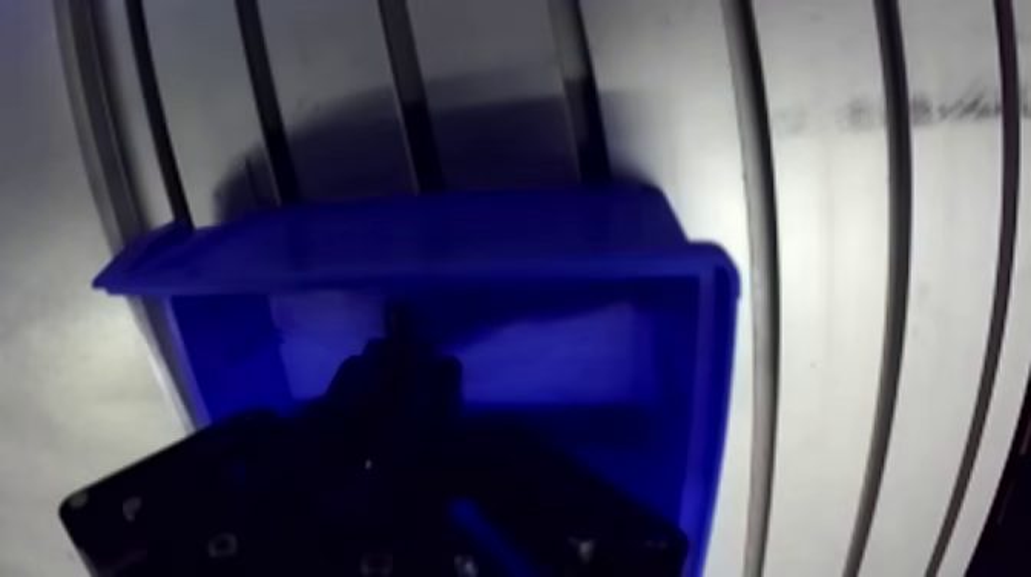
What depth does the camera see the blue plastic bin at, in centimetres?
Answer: about 18.7 centimeters
